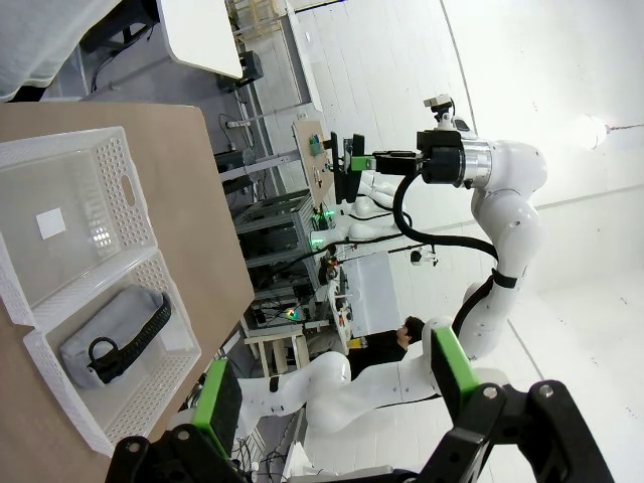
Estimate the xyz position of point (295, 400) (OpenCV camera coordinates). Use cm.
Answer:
(-7.6, 40.9, 91.3)

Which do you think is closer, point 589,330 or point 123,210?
point 123,210

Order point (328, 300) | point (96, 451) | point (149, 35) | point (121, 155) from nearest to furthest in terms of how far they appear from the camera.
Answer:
point (96, 451), point (121, 155), point (149, 35), point (328, 300)

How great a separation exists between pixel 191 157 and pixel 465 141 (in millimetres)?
661

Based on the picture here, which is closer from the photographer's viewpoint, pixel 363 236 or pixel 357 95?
pixel 363 236

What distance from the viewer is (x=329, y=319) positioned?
2.88 meters

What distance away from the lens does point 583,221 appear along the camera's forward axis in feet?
12.24

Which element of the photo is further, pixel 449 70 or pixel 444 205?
pixel 444 205

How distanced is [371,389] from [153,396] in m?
0.50

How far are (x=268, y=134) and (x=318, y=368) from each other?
355.4 centimetres

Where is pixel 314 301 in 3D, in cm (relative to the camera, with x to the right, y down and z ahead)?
(-8.1, 46.3, 310.5)

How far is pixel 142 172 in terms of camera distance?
662 mm

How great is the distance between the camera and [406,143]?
12.812 ft

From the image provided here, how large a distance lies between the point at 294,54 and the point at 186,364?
3126mm

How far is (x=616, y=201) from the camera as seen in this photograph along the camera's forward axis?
3.54 meters

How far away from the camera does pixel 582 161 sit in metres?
3.51

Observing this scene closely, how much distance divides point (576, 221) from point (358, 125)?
2917 mm

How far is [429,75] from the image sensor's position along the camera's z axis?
359.0 centimetres

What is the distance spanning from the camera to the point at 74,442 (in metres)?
0.37

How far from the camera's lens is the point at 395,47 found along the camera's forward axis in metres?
3.54

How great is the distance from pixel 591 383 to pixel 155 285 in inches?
134.62

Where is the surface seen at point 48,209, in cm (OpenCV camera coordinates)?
(-39.3, -5.3, 41.6)

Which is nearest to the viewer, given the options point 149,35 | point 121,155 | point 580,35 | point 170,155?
point 121,155
